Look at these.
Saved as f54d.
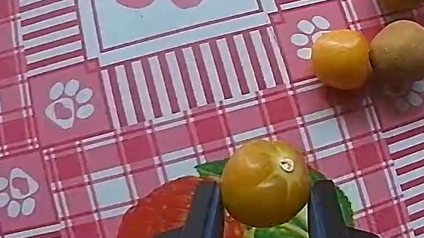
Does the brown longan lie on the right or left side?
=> Right
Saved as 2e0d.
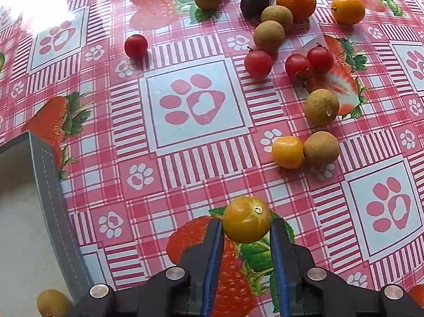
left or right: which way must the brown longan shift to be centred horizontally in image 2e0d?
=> Left
